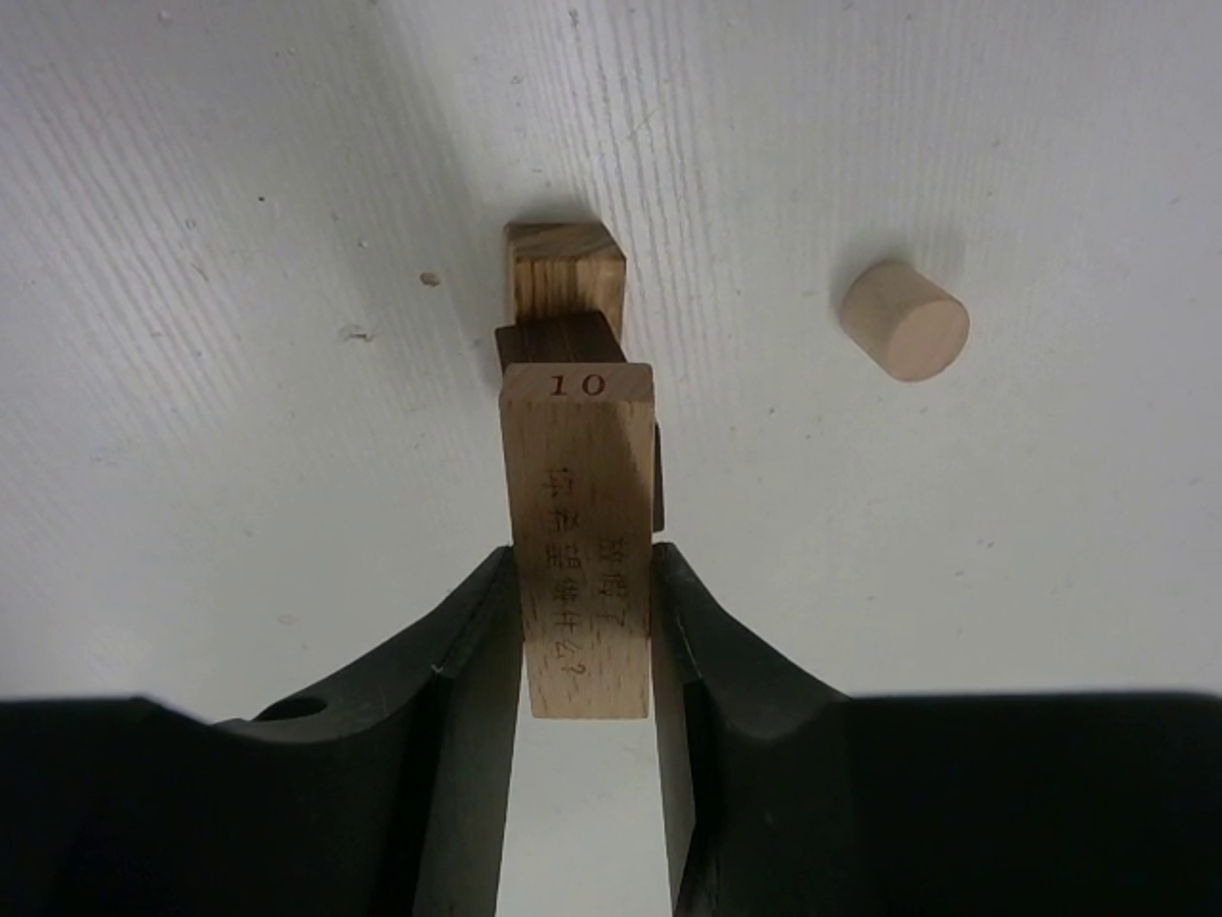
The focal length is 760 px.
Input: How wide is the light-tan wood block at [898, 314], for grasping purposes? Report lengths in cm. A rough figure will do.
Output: around 3 centimeters
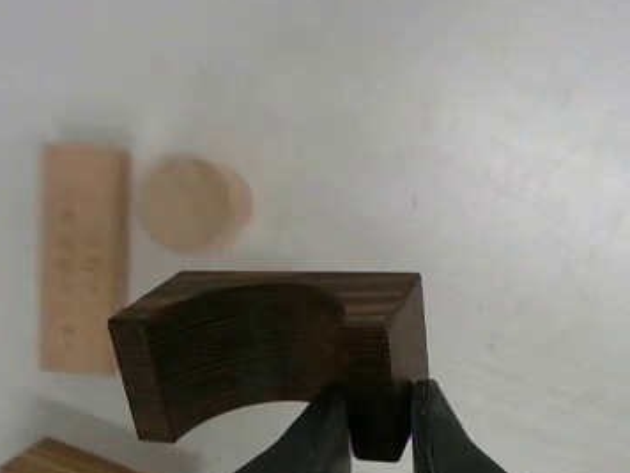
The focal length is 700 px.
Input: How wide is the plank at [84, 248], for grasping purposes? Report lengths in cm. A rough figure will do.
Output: around 3 centimeters
